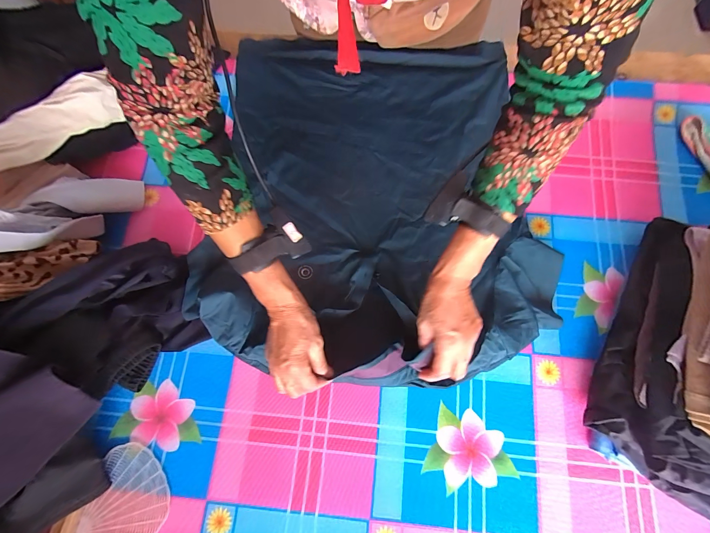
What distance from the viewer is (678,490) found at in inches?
15.48

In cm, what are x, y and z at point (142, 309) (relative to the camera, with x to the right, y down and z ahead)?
(-32.6, 6.6, 47.3)

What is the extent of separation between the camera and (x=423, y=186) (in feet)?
1.869

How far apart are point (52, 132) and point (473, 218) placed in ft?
2.197

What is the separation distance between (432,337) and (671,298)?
343 mm

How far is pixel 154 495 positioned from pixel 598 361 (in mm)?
690

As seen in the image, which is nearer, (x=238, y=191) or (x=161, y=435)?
(x=238, y=191)

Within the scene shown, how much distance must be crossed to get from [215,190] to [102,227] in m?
0.342

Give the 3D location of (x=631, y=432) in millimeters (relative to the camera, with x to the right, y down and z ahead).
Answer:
(369, 221, 411)

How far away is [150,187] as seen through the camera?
576mm

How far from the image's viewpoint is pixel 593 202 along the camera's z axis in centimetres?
55.8

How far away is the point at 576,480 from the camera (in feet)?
1.467

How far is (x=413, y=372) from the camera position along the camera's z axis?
0.472m

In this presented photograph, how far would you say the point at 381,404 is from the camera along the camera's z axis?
48.0 centimetres

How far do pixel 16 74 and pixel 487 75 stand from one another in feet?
2.669

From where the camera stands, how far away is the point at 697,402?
1.128 feet

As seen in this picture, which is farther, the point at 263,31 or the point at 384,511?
the point at 263,31

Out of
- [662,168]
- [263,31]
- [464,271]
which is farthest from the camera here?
[263,31]

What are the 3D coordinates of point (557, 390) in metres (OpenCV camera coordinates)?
(0.317, 0.193, 0.481)

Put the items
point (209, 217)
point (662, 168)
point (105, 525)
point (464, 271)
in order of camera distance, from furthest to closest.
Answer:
point (662, 168) > point (105, 525) > point (464, 271) > point (209, 217)

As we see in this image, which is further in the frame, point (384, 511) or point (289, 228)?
point (384, 511)

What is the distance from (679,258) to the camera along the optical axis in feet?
1.463

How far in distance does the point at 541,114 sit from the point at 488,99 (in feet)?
1.079
